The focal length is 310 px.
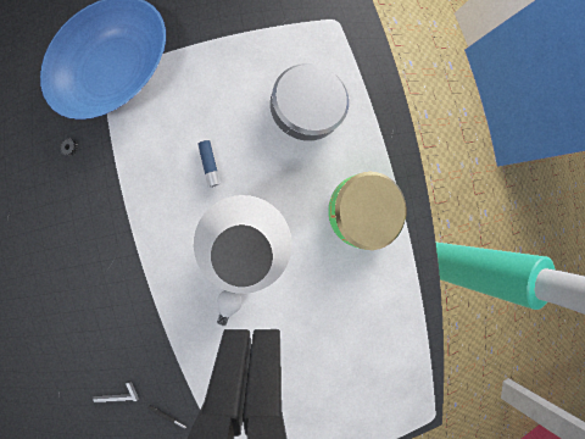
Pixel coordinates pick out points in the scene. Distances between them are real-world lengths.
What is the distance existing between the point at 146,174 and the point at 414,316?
0.37 m

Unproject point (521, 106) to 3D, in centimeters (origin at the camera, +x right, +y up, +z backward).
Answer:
(101.6, 49.5, -104.6)

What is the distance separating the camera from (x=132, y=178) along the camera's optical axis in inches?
12.39

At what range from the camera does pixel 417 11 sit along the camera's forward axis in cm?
123.6

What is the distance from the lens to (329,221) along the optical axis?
0.34 metres

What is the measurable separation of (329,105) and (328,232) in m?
0.14

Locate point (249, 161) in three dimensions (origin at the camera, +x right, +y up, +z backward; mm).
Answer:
(-48, 64, -335)

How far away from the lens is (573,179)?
1.43 meters

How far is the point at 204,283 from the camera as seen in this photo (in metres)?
0.33

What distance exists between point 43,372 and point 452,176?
1.50 metres

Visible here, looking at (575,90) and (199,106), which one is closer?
(199,106)

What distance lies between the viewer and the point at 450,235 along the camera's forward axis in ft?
4.13

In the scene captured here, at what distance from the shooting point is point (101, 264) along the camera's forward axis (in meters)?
0.31

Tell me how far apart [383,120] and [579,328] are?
2491mm

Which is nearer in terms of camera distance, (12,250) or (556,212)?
(12,250)

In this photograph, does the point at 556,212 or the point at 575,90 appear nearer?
the point at 575,90

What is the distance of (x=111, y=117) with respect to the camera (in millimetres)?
309

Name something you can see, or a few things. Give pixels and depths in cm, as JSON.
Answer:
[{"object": "gear", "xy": [71, 149], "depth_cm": 29.4}, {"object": "plug", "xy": [165, 416], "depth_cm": 31.5}, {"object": "bulb", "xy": [228, 306], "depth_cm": 30.7}, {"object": "can", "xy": [367, 211], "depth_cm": 32.0}, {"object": "battery", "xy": [209, 164], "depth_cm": 31.4}, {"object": "bottle", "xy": [243, 244], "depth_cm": 14.5}]
